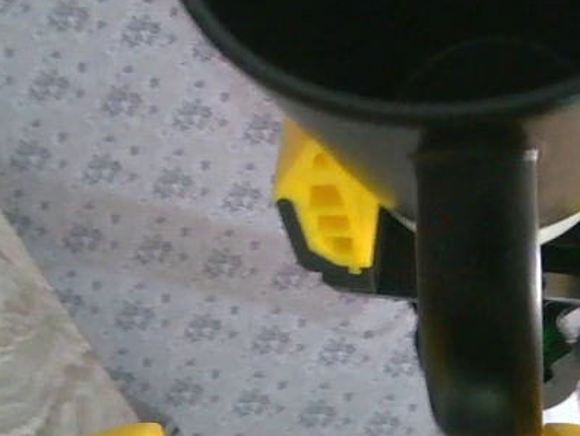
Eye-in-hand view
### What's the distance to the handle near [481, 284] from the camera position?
68 mm

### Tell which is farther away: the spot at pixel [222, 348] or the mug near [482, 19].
the spot at pixel [222, 348]

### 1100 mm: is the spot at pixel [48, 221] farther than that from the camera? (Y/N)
N

